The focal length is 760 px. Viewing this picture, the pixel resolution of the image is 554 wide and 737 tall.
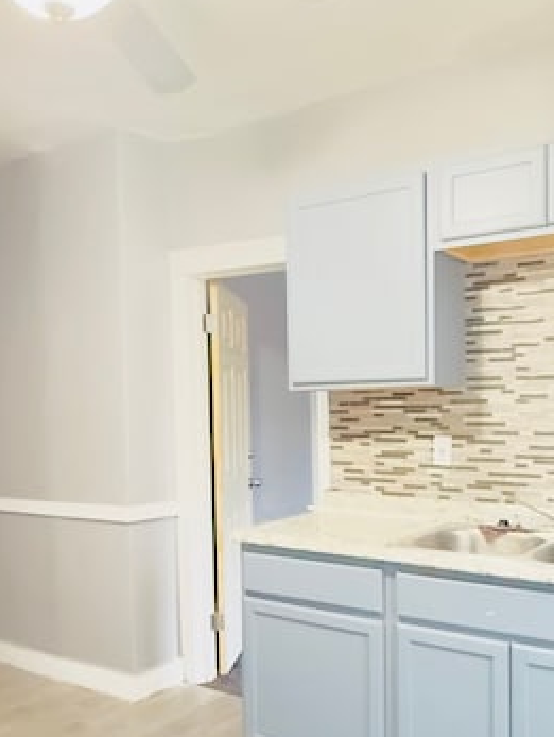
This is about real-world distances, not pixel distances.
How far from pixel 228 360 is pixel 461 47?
1831mm

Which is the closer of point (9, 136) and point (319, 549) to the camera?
point (319, 549)

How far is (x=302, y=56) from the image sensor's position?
284 cm

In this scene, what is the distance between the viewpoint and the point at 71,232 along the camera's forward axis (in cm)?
373

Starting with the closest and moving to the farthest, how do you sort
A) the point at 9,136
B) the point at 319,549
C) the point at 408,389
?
the point at 319,549
the point at 408,389
the point at 9,136

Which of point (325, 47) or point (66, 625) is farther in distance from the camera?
point (66, 625)

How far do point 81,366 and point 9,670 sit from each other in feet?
5.44

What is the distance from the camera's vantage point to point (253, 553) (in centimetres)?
264

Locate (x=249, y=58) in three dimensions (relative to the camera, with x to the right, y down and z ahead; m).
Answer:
(-0.09, -1.09, 2.85)

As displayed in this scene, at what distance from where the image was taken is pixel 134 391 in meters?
3.55

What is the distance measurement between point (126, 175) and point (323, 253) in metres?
1.19

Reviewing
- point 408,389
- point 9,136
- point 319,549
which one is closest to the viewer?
point 319,549

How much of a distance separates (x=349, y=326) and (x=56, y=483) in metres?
1.82

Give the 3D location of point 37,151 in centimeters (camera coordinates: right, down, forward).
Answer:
(-115, -102, 384)

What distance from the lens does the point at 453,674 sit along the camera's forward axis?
2186mm

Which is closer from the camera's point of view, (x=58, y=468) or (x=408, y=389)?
(x=408, y=389)

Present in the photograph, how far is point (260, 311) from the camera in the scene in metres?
5.08

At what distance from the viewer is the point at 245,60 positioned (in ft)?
9.41

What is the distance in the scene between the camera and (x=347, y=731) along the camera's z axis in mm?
2401

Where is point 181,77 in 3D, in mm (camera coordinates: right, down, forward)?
(-249, -757, 2112)

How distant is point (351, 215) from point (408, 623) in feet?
4.70

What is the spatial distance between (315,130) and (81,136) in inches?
43.8

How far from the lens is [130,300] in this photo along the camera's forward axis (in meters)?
3.54
